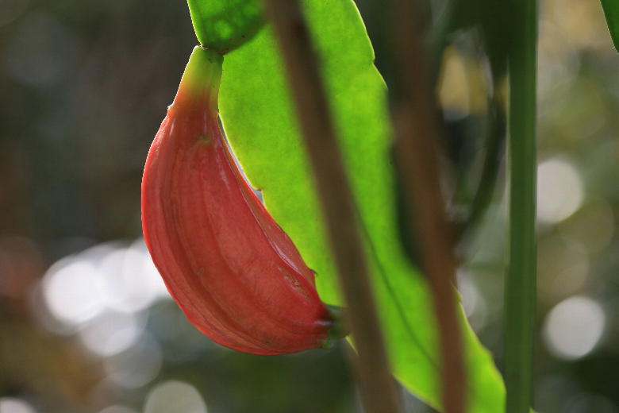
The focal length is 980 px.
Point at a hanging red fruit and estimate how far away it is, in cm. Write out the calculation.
Pixel: (223, 233)
Opposite edges: (187, 63), (275, 352)
Apparent span = √((275 - 187)² + (352 - 63)²) = 302 px
Actual span ≈ 4.0 cm
Depth = focal length × actual span / apparent span = 980 × 4.0 / 302 = 13.0 cm
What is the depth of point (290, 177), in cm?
14.1
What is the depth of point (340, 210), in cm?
10.5
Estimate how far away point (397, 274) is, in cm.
14.7
